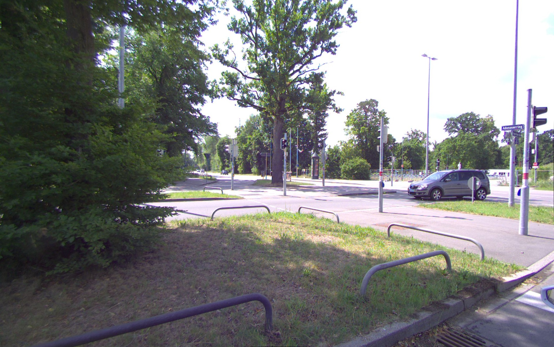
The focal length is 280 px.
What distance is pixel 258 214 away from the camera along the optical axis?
8507 mm

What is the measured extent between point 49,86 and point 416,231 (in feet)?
24.3

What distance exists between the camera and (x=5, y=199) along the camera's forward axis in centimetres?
306

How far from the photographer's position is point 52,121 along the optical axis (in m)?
3.82

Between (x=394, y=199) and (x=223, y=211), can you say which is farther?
(x=394, y=199)

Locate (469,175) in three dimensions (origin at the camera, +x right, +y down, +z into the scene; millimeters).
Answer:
(8970, 22, 13394)

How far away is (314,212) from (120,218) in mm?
7115

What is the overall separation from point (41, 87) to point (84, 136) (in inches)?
31.6

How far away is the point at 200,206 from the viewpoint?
35.2 ft

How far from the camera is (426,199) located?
1493cm

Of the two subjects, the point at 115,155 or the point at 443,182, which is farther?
the point at 443,182

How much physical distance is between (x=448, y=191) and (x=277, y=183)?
1254 cm

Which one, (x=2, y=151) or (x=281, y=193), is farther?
(x=281, y=193)

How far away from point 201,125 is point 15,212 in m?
27.6

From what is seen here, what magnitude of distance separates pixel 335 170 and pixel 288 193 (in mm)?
43584

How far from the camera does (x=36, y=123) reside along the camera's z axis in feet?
12.1

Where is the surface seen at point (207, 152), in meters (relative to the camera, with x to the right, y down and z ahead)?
(-8.34, -2.59, 33.17)

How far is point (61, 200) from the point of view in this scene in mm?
3601

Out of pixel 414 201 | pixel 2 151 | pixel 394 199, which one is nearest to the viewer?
pixel 2 151

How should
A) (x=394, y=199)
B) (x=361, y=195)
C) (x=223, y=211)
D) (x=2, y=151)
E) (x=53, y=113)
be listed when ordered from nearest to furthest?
1. (x=2, y=151)
2. (x=53, y=113)
3. (x=223, y=211)
4. (x=394, y=199)
5. (x=361, y=195)

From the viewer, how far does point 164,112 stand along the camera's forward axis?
3108 cm

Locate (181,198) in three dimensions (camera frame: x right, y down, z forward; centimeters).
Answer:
(-433, 95, 1255)

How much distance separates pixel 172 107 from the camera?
1221 inches
